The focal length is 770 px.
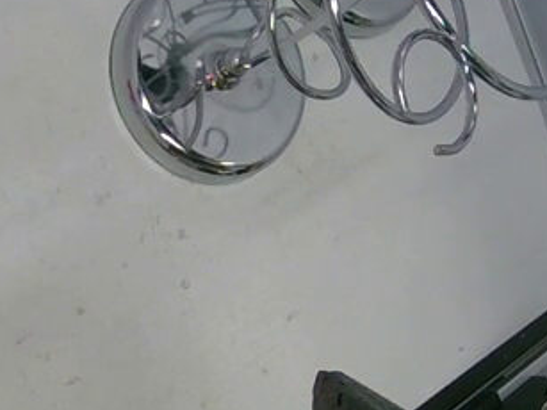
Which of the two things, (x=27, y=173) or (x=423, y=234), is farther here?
(x=423, y=234)

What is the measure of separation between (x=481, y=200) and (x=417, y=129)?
0.090m

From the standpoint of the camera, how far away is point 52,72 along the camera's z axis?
0.490m

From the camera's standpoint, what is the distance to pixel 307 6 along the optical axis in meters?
0.615

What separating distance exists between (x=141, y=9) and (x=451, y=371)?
377 millimetres

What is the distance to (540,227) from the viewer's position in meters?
0.745

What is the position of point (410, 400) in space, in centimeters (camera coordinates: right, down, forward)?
(10.6, 15.5, 62.5)

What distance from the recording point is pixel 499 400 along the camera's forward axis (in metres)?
0.679

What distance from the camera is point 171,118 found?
1.703 feet

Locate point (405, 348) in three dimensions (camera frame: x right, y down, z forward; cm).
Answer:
(10.1, 11.4, 63.0)

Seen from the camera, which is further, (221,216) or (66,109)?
(221,216)

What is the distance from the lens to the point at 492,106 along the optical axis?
0.731 metres

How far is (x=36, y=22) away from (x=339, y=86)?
224 mm

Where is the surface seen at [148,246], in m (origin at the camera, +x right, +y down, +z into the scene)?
(-0.084, 0.028, 0.511)

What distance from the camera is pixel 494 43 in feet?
2.441

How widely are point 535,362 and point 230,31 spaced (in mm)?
398

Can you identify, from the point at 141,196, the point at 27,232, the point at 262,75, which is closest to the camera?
the point at 27,232

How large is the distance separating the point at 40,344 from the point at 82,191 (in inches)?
4.05

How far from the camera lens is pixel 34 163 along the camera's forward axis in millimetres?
473

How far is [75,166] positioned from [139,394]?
15.4 cm

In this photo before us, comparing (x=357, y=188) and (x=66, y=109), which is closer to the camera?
(x=66, y=109)

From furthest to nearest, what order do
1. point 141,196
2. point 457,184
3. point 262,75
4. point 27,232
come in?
point 457,184 > point 262,75 > point 141,196 > point 27,232

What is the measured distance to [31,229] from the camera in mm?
465
